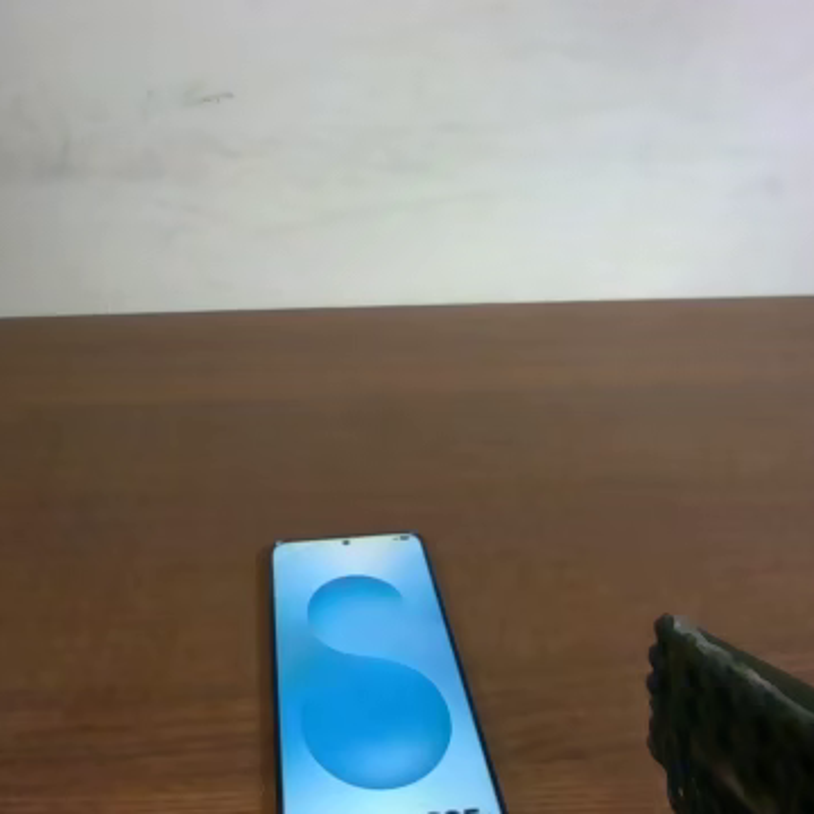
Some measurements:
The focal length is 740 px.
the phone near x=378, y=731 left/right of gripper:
right
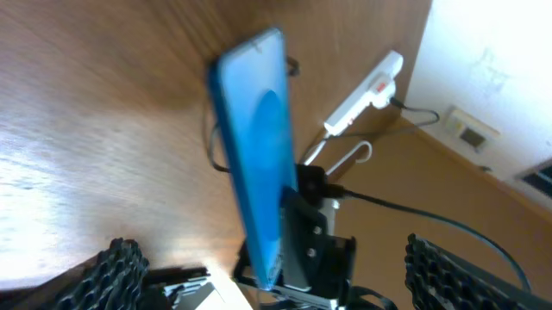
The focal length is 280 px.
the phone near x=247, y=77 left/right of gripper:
left
